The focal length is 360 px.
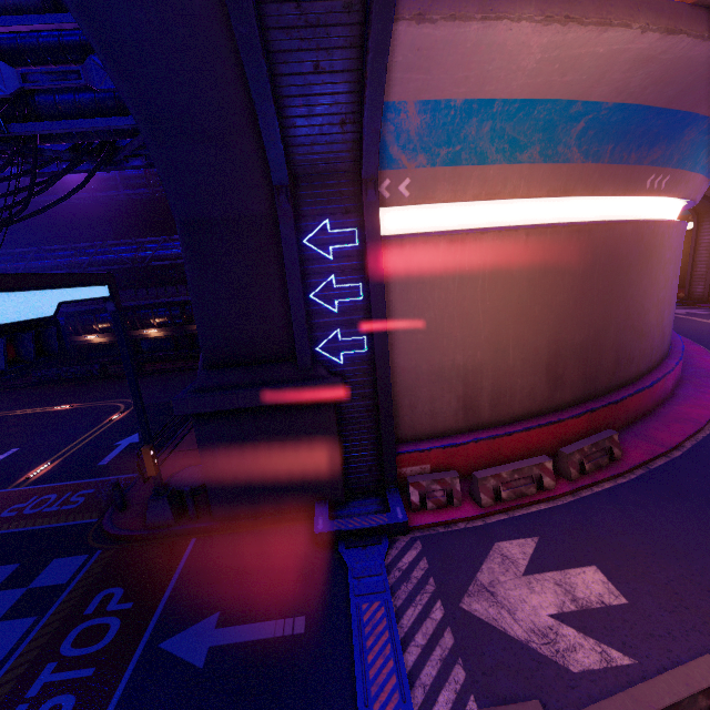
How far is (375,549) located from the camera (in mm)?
8922

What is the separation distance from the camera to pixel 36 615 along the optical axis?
8086 millimetres

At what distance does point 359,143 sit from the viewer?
809 cm

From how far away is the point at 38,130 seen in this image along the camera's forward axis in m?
8.70

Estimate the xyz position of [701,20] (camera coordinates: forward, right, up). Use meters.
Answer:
(7.33, 7.16, 6.91)

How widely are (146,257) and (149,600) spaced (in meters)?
28.0

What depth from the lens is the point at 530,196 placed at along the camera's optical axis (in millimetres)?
10180

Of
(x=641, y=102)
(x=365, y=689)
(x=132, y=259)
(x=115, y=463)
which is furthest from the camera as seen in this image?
(x=132, y=259)

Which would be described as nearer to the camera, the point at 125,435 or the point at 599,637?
the point at 599,637

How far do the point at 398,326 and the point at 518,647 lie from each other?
7601mm

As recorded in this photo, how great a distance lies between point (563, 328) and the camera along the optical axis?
39.4ft

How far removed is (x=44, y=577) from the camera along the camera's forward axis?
915 centimetres

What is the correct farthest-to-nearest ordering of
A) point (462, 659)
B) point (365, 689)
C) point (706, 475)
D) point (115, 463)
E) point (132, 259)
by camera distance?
point (132, 259) > point (115, 463) > point (706, 475) > point (462, 659) > point (365, 689)

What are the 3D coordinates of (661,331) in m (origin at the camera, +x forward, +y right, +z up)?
(15.89, 13.73, 1.07)

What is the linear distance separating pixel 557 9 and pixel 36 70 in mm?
11524

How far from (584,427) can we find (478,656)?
29.3 feet

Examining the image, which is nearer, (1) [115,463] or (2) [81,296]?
(2) [81,296]

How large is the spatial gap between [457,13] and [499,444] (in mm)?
10671

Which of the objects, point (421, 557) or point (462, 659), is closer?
point (462, 659)

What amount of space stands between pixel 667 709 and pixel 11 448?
2425 cm

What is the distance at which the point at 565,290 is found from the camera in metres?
11.7

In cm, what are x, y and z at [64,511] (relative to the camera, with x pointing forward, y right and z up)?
(1181, -965, -522)

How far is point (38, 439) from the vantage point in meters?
17.9
